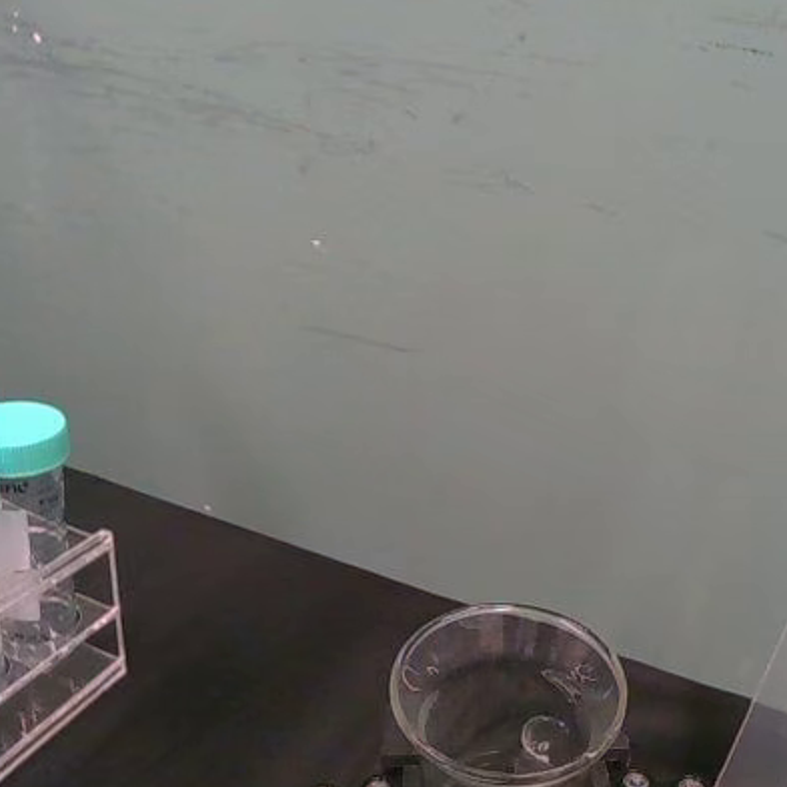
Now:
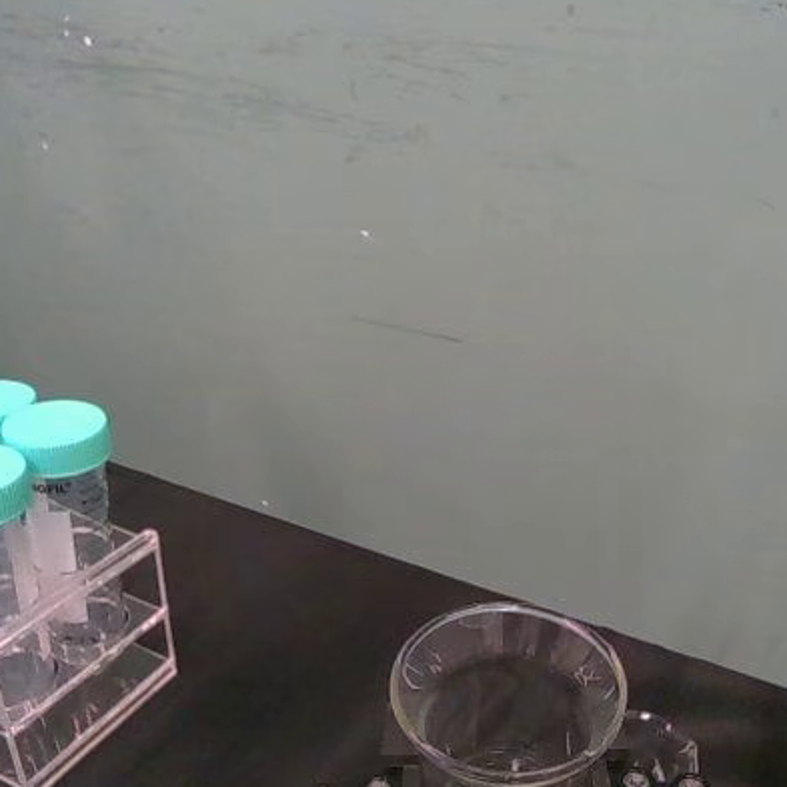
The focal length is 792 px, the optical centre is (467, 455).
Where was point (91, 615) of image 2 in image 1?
[43, 614]
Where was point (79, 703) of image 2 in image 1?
[26, 702]
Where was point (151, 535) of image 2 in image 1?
[105, 535]
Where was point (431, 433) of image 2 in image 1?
[377, 441]
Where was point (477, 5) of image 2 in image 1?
[432, 26]
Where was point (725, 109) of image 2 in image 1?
[666, 138]
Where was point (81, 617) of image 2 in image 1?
[32, 616]
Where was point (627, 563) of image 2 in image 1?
[567, 571]
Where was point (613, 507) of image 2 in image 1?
[554, 516]
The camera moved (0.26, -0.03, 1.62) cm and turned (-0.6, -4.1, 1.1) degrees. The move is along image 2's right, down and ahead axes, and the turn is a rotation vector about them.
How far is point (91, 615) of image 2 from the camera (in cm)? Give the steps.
In image 1: (43, 614)
Lens distortion: small
Corrected for the turn = (43, 614) rotated by (0.6, 4.1, -1.1) degrees = (117, 607)
Parallax in x = 117 - 91 = 26 px
Pixels from centre = 117 - 467 = -350 px
Depth = (focal length * move right - pixels from centre * move ahead) / parallax = (792 * 0.26 - (-350) * 1.62) / 26 = (205.92 - (-567)) / 26 = 772.92 / 26 = 29.7 cm
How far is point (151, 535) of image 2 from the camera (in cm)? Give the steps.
In image 1: (105, 535)
Lens distortion: small
Corrected for the turn = (105, 535) rotated by (0.6, 4.1, -1.1) degrees = (173, 531)
Parallax in x = 173 - 151 = 22 px
Pixels from centre = 173 - 467 = -294 px
Depth = (focal length * move right - pixels from centre * move ahead) / parallax = (792 * 0.26 - (-294) * 1.62) / 22 = (205.92 - (-476.28)) / 22 = 682.2 / 22 = 31.0 cm
